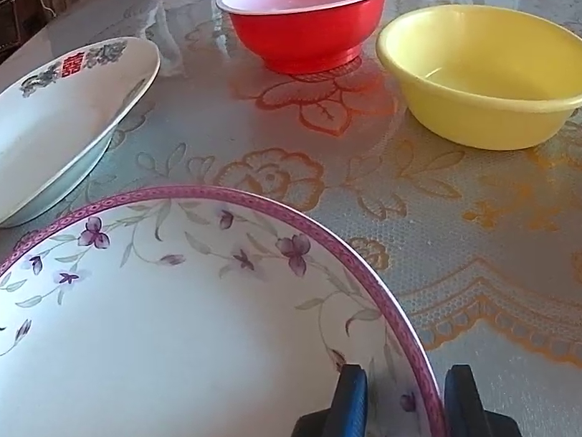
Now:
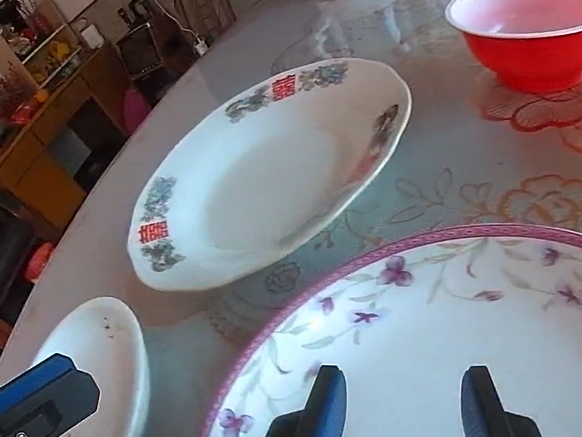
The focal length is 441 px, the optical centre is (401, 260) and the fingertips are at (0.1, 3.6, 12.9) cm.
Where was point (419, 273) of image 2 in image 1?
[114, 235]
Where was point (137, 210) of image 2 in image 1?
out of view
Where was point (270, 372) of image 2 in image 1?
out of view
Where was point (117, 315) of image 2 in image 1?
out of view
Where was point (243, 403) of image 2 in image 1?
out of view
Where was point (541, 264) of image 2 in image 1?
[218, 227]
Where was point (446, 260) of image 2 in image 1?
[136, 222]
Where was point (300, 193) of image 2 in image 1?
[57, 165]
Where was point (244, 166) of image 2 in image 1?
[26, 140]
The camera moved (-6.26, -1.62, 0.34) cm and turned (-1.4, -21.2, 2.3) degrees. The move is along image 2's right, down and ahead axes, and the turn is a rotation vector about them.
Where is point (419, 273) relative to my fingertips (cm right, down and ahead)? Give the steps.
In image 1: (114, 235)
Lens distortion: too large to triangulate
Estimated depth ≈ 18.4 cm
Right of the camera = (x - centre x) · depth / focal length = (419 - 401) · 18.4 / 441 = 0.8 cm
Down from the camera = (y - centre y) · depth / focal length = (273 - 260) · 18.4 / 441 = 0.5 cm
From the fingertips = (right, down, depth) - fingertips = (0.8, 0.5, 18.4) - (0.1, 3.6, 12.9) = (0.7, -3.1, 5.5) cm
Is that point where the fingertips would close? no
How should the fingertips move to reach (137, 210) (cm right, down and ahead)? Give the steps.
In image 1: out of view, so can't triangulate
Estimated depth ≈ 26.3 cm
Right of the camera ≈ -18.2 cm
Down from the camera ≈ -3.5 cm
From the fingertips = (right, down, depth) - fingertips = (-18.2, -3.5, 26.3) - (0.1, 3.6, 12.9) = (-18.3, -7.1, 13.4) cm
Is that point where the fingertips would close? no
